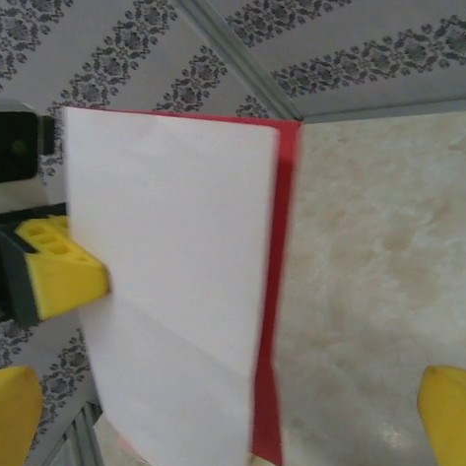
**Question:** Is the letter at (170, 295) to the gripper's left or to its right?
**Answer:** left

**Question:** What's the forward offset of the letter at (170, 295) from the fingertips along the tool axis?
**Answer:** roughly 6.2 cm

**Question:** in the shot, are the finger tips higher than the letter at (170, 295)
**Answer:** no

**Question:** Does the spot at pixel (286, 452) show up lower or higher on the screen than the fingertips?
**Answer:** lower

